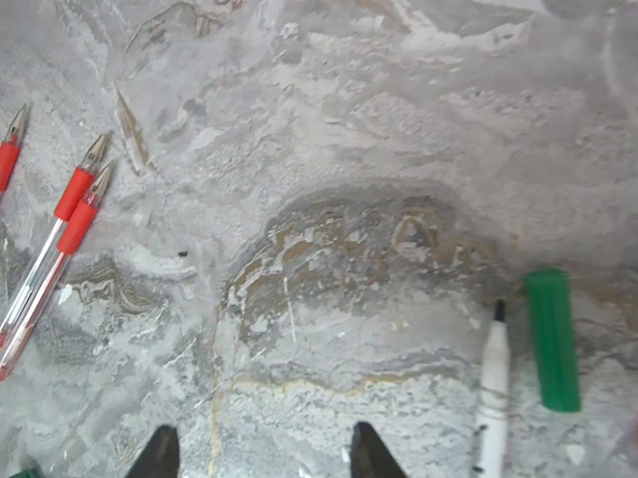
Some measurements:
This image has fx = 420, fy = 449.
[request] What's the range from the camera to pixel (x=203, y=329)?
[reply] 7.8 inches from the camera.
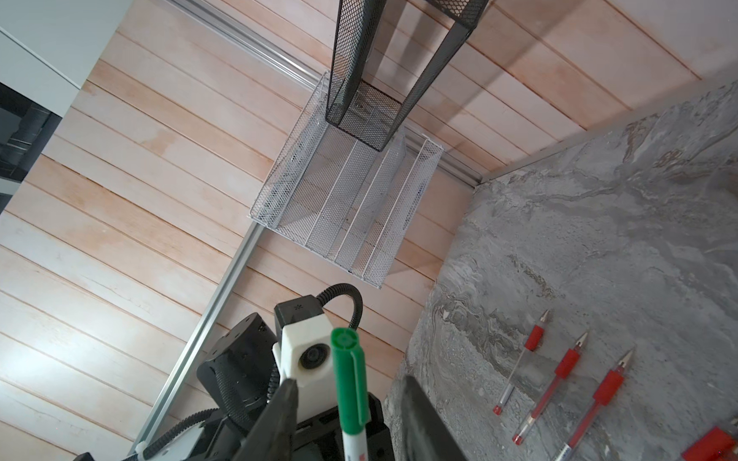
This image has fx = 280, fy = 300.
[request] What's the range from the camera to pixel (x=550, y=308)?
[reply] 14.6 inches from the camera.
